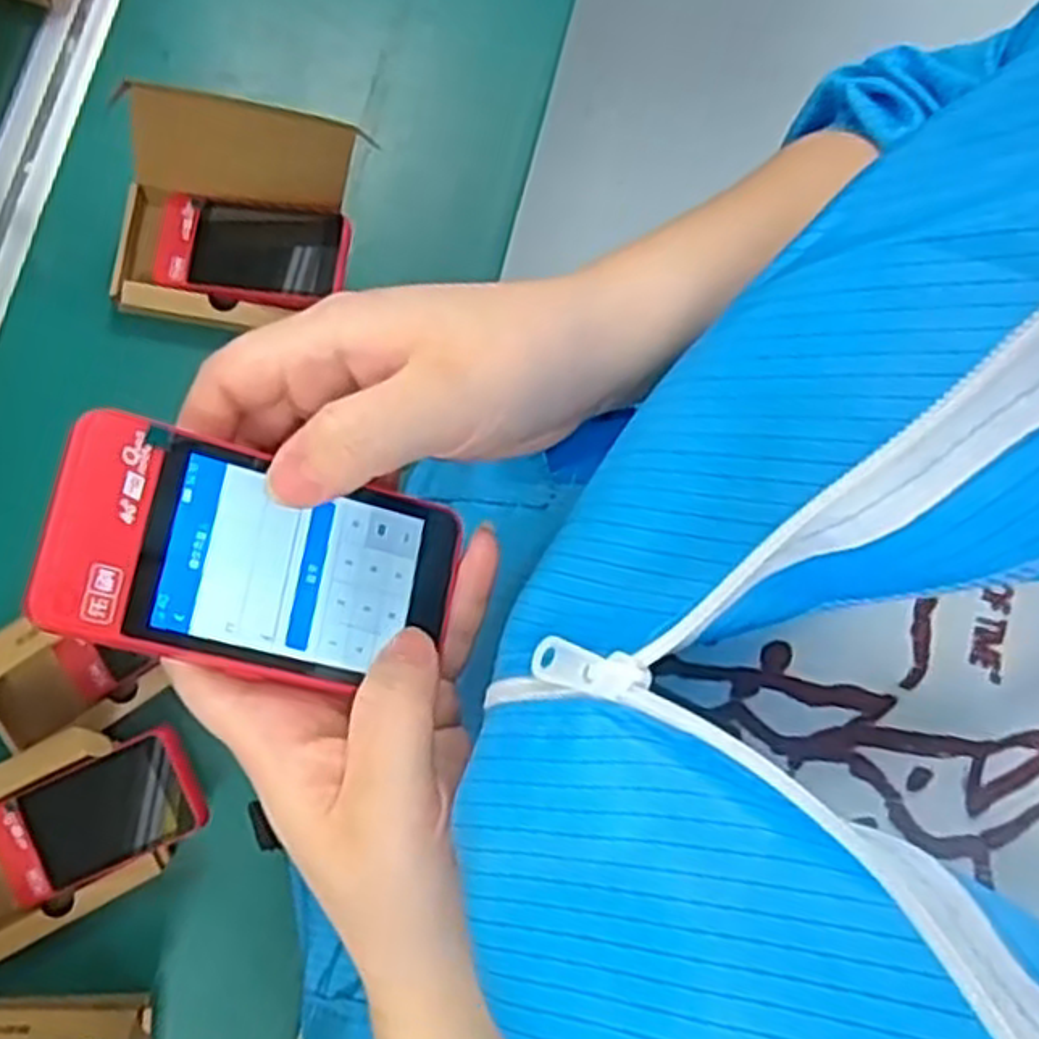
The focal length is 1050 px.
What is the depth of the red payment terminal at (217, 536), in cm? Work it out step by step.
Edge pixels: (46, 511), (446, 619)
Real span ~ 12.1 cm
Span in pixels = sqrt((446 - 46)**2 + (619 - 511)**2) = 414 px
Distance from the camera = focal length * real span / span in pixels = 1050 * 12.1 / 414 = 30.7 cm
